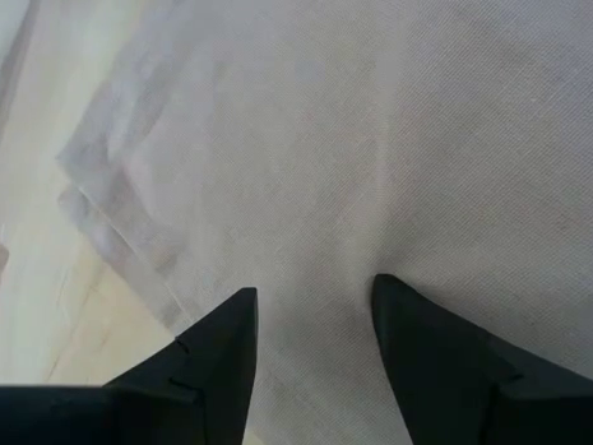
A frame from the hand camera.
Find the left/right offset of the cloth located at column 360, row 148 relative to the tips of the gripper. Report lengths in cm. 1.1 centimetres to the right
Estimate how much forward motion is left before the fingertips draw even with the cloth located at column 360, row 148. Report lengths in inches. ~0.4 inches
